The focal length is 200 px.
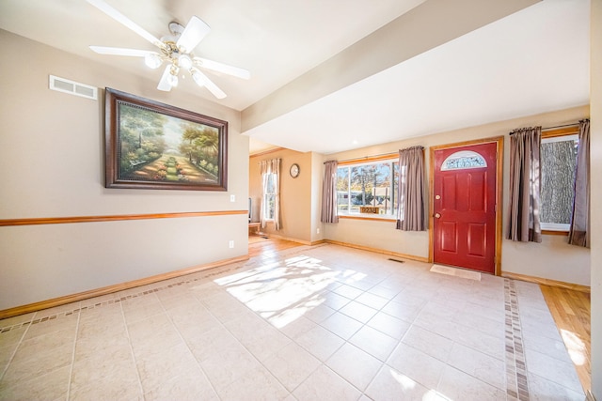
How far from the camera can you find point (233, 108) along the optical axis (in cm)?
347

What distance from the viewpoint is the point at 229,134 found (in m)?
3.46

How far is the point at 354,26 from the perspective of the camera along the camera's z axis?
1.79 m

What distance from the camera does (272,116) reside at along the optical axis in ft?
9.75

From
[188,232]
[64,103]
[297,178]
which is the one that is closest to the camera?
[64,103]

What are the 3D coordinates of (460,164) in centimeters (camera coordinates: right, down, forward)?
(269, -60, 346)

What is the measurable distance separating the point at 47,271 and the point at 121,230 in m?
0.68

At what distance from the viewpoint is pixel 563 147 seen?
108 inches

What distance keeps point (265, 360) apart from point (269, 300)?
2.74ft

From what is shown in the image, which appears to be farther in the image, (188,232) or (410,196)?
(410,196)

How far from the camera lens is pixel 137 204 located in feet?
8.66

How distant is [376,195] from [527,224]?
2320 millimetres

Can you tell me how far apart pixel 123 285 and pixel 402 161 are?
4.72 m

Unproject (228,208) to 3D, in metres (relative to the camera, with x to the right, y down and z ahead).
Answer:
(-1.25, 0.15, 3.51)

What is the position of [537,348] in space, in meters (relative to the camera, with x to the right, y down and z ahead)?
(1.83, 1.15, 1.58)

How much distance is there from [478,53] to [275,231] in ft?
17.4

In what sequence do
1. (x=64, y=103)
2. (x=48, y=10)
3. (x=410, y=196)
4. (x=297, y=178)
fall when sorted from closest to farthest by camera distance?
1. (x=48, y=10)
2. (x=64, y=103)
3. (x=410, y=196)
4. (x=297, y=178)

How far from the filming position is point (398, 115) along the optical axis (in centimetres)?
293

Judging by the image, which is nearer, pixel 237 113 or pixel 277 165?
pixel 237 113

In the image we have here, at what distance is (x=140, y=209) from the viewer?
2.66 m

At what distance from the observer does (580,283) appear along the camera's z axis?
2564 mm

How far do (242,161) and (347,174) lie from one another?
8.66ft
